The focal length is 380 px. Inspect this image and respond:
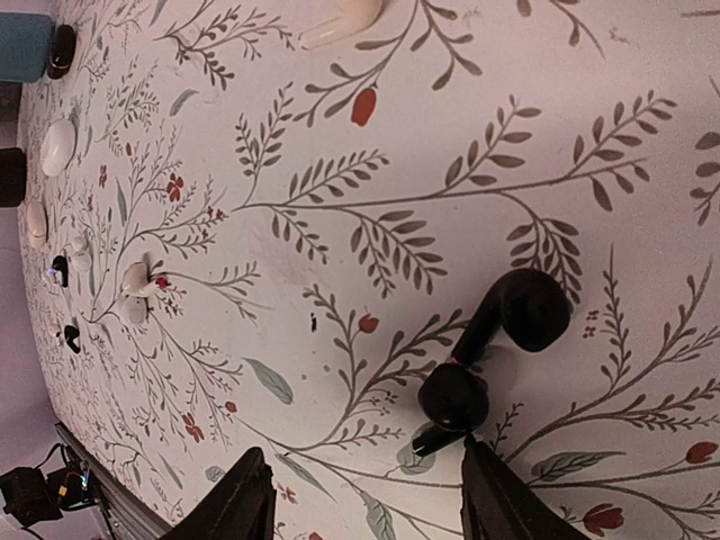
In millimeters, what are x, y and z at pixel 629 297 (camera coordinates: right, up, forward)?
(58, -6, 69)

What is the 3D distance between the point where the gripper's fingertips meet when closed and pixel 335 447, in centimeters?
3.1

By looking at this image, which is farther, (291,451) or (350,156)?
(291,451)

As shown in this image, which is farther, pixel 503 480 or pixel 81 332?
pixel 81 332

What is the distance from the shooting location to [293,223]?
0.387 feet

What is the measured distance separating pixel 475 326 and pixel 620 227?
4.0cm

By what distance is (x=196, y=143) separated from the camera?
14.3 centimetres

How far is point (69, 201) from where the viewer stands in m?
0.27

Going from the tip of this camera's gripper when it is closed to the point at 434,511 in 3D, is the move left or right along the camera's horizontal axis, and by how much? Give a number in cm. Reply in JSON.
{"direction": "right", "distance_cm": 2.2}

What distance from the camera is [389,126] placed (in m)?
0.10

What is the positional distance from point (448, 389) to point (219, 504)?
2.23 inches

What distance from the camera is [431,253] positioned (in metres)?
0.09

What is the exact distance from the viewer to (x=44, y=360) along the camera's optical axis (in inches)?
19.28

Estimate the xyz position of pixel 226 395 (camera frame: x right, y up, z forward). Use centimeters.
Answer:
(-5.8, -5.5, 15.3)

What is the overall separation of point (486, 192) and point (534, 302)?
0.03 m

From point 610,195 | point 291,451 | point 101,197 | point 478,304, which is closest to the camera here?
point 610,195

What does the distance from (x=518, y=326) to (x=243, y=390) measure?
4.48 inches

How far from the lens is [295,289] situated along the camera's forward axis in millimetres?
121

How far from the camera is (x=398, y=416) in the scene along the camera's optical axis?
10.6 centimetres

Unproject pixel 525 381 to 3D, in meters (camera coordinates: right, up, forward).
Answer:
(0.040, -0.027, 0.084)

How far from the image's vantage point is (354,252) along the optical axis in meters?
0.11

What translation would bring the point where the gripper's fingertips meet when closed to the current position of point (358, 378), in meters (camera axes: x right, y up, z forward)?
(-0.002, 0.019, 0.018)

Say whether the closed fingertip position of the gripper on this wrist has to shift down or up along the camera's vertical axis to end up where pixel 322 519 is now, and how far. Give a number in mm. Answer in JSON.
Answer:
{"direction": "down", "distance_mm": 50}

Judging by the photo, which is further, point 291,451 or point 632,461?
point 291,451

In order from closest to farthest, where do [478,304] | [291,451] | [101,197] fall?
[478,304] → [291,451] → [101,197]

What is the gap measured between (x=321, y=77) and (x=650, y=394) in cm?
12.2

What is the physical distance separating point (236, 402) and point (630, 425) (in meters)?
0.14
